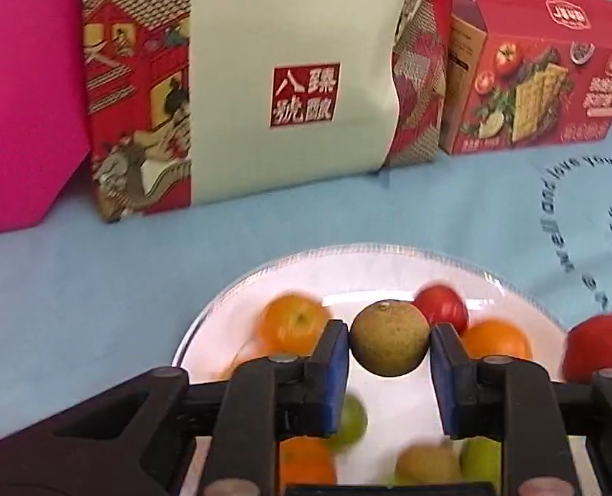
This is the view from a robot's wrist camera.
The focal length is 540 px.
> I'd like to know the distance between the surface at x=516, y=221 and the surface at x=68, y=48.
They're about 32.0 cm apart.
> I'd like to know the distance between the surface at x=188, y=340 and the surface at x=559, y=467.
They're about 19.6 cm apart.
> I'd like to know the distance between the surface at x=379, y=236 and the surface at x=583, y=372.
They're about 19.1 cm apart.
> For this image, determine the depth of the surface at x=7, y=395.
That's 21.8 cm.
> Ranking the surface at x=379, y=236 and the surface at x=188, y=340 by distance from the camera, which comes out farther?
I'd go with the surface at x=379, y=236.
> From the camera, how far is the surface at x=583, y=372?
I'd say 16.4 cm.
